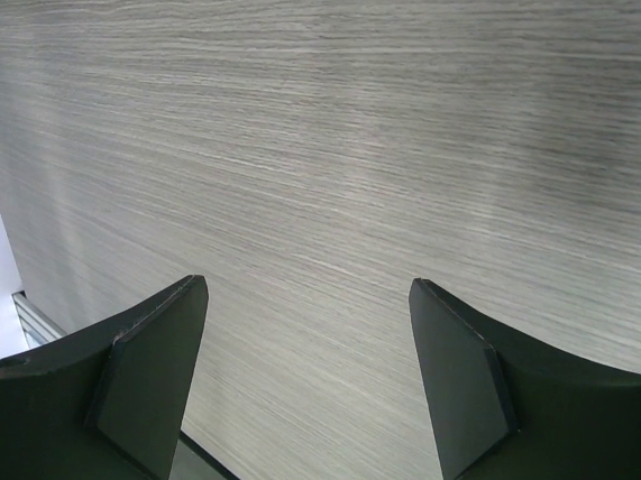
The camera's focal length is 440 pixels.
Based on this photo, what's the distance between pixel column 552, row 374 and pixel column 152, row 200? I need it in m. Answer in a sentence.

The real-world distance between pixel column 552, row 374 and pixel column 152, row 200 is approximately 0.344 m.

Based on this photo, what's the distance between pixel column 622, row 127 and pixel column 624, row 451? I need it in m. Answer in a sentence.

The real-world distance between pixel column 622, row 127 and pixel column 624, row 451 is approximately 0.136 m.

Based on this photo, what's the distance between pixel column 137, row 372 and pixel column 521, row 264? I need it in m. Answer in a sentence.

The real-world distance between pixel column 137, row 372 and pixel column 521, row 264 is approximately 0.160 m.

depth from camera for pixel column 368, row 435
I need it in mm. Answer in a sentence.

In this image, the depth of pixel column 368, row 435 is roughly 293 mm.

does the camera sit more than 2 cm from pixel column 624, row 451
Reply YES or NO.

YES.

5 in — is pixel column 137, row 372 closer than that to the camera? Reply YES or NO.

YES.

